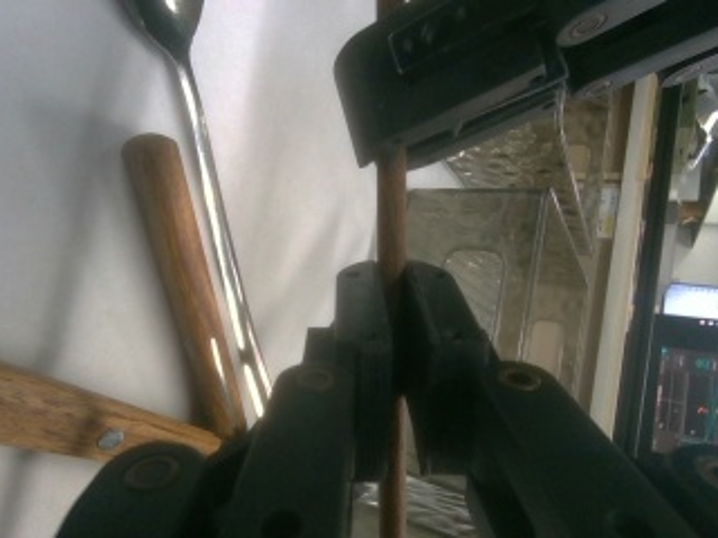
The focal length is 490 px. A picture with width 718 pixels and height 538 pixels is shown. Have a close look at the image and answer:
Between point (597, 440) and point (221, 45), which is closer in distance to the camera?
point (597, 440)

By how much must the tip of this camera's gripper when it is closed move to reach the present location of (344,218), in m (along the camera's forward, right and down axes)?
(0.110, -0.013, -0.030)

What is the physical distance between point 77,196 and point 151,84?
0.037 meters

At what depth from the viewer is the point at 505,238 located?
0.776 feet

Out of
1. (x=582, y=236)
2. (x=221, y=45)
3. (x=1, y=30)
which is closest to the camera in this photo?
(x=1, y=30)

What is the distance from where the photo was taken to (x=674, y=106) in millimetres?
1141

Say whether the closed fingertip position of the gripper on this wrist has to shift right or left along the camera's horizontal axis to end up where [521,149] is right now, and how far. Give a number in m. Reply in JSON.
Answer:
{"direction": "right", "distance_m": 0.086}

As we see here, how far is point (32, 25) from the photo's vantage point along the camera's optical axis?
0.341ft

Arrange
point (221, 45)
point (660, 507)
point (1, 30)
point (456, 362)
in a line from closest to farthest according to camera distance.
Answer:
1. point (660, 507)
2. point (456, 362)
3. point (1, 30)
4. point (221, 45)

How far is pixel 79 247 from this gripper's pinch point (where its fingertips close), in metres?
0.076

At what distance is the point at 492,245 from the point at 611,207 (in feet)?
3.820

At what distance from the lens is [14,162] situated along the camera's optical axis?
103mm

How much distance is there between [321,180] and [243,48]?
0.062m

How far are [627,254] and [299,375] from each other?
1331 mm

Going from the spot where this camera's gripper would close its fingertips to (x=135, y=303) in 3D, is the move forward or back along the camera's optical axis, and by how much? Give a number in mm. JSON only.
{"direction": "forward", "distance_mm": 20}

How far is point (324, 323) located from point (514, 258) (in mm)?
95

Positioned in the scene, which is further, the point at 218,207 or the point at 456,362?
the point at 218,207

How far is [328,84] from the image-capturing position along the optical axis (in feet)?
0.662

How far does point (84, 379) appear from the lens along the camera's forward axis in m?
0.122

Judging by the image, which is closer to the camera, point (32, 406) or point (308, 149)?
point (32, 406)

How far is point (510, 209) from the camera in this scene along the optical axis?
0.239 metres

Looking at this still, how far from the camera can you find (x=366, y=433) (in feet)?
0.234

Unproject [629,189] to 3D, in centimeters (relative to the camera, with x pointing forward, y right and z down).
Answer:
(123.1, 67.6, -19.9)

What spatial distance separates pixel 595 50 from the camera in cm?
8.5

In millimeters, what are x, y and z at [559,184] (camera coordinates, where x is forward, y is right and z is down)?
(308, 126, -53)

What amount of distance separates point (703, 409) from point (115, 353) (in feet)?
5.185

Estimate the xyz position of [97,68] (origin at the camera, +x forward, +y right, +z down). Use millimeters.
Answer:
(117, -64, -49)
